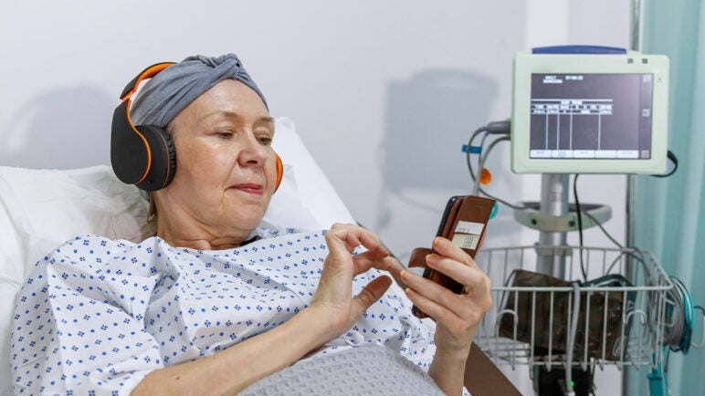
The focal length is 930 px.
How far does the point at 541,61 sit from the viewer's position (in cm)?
174

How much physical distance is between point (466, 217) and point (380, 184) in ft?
3.21

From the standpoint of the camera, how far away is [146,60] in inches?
73.1

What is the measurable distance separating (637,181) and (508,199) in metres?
0.35

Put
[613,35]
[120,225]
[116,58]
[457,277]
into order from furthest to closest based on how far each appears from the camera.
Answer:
[613,35]
[116,58]
[120,225]
[457,277]

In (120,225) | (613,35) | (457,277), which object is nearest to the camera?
(457,277)

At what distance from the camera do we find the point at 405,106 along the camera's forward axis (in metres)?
2.20

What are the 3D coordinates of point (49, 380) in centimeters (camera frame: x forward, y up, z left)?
(109, -22, 36)

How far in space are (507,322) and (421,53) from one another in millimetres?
728

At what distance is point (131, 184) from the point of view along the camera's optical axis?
60.4 inches

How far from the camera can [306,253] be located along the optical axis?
56.3 inches

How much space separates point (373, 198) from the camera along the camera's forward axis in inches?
86.2

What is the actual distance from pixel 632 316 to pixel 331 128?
0.77 meters

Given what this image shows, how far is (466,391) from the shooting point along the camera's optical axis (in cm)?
148

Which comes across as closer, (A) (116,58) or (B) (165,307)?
(B) (165,307)

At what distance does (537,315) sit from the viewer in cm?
174

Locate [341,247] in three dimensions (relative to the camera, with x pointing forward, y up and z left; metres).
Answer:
(1.24, -0.07, 0.01)

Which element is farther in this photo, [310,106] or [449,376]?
[310,106]

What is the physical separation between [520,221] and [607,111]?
298mm

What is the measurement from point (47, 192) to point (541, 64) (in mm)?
907

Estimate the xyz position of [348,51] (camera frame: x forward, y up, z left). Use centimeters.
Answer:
(211, 33, 1)

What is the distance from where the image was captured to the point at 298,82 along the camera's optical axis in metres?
2.05

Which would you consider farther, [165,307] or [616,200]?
[616,200]
